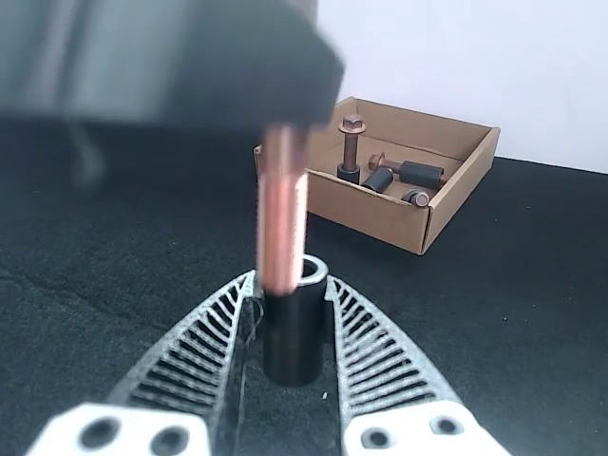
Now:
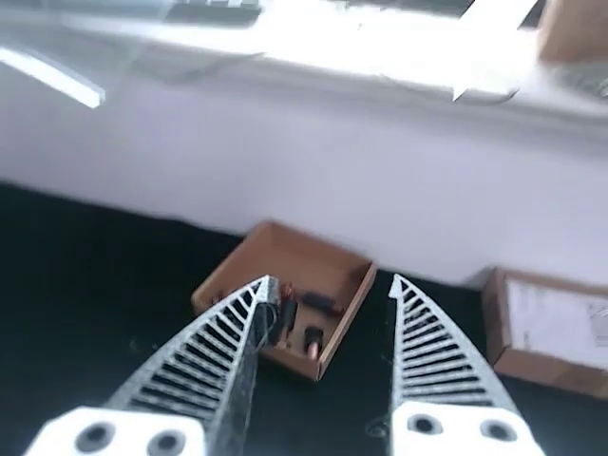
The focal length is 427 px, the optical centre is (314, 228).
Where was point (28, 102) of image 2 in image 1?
out of view
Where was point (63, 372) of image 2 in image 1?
[84, 227]
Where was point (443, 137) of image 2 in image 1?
out of view
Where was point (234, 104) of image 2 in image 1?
out of view
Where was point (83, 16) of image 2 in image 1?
out of view
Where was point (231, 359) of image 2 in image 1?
on the gripper
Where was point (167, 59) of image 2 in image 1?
out of view
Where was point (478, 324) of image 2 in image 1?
out of view
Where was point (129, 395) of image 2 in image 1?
on the gripper
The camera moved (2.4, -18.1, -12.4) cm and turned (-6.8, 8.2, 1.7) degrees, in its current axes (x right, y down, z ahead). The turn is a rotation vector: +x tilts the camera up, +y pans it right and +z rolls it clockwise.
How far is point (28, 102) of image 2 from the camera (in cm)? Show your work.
Match in image 1: out of view, so can't triangulate
Estimated depth ≈ 55.9 cm
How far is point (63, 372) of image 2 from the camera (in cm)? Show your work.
Match in image 1: (84, 227)
Lens distortion: small
With the camera's turn undone = (84, 227) rotated by (6.8, -8.2, -1.7) degrees = (-5, 182)
Parallax in y = 182 - 372 = -190 px
Pixels from centre = 182 - 228 = -46 px
Depth = (focal length × move down - pixels from centre × move ahead) / parallax = (427 × (-18.1) - (-46) × (-12.4)) / (-190) = (-7728.7 - 570.4) / (-190) = -8299.1 / (-190) = 43.7 cm
